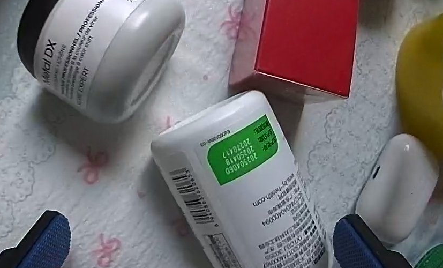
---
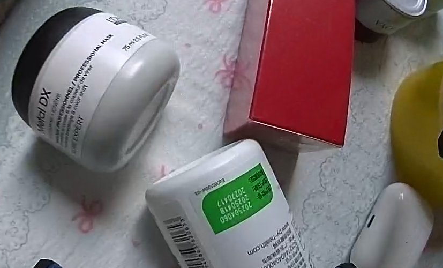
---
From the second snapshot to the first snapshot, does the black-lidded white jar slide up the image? yes
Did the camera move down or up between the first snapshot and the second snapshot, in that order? up
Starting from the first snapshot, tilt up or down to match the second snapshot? up
